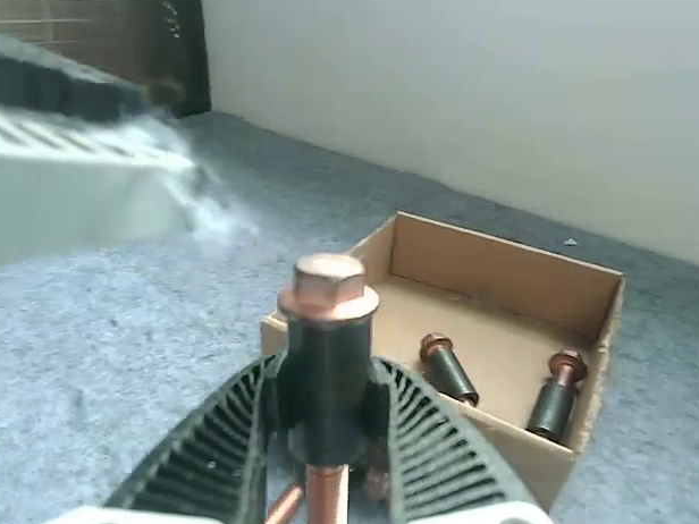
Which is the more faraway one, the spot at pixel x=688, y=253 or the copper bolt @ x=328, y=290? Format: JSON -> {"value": "spot at pixel x=688, y=253"}
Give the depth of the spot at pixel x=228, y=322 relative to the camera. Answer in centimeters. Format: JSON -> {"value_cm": 33.5}
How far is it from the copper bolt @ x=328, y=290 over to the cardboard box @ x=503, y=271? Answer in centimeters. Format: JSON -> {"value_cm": 25.4}
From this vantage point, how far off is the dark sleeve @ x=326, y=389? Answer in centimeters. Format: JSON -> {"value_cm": 10.9}
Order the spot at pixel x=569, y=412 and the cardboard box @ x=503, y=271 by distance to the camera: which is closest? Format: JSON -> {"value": "spot at pixel x=569, y=412"}
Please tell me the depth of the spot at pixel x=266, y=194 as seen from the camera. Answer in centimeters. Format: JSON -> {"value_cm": 50.6}
